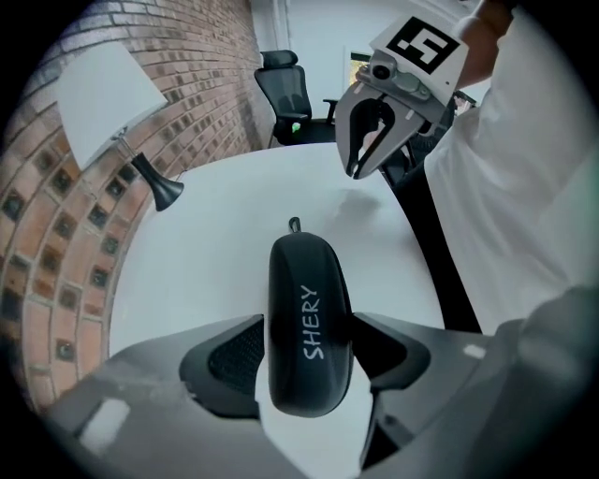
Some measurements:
Question: Need to know the nearer one: the point at (388, 134) or the white table at (206, 262).
Answer: The point at (388, 134).

Question: The point at (348, 186) — depth? Roughly is fine.
Answer: 229 mm.

Question: which of the point at (206, 297) and the point at (301, 340) does the camera see from farther away
Answer: The point at (206, 297).

Question: The point at (206, 297) to the white table at (206, 262), how far? Roughly is fine.
Answer: 51 mm.

Question: Report the depth value at the point at (387, 285). Roughly is fine.
Answer: 147 mm.

Question: The point at (240, 126) vs the point at (409, 280): is the first one farther from the camera?
Answer: Yep.

Question: How far does the point at (301, 340) sit from the point at (409, 280)? Roughly is fine.
Answer: 146 mm.

